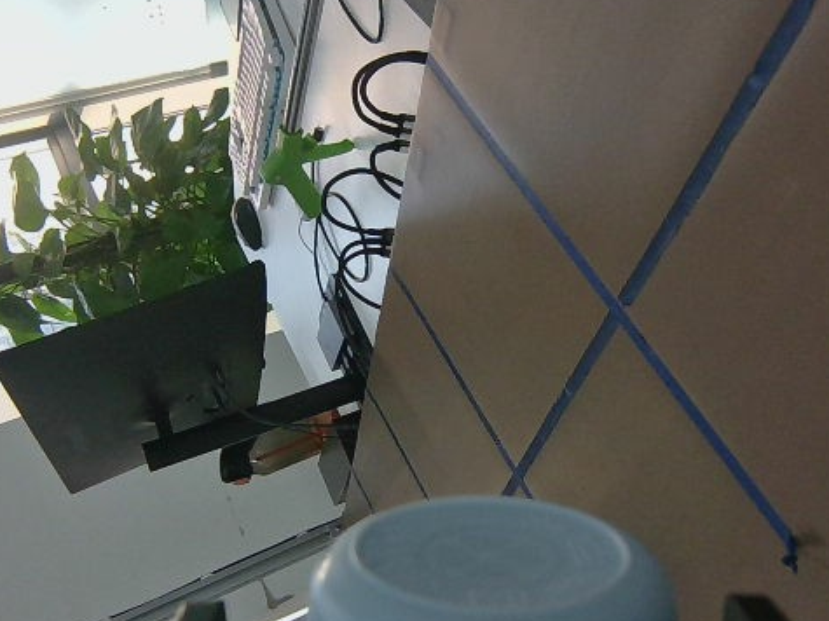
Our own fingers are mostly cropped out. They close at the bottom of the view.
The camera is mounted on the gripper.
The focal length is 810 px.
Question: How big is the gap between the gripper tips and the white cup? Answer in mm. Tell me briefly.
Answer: Distance from the fingertips to the white cup: 33 millimetres.

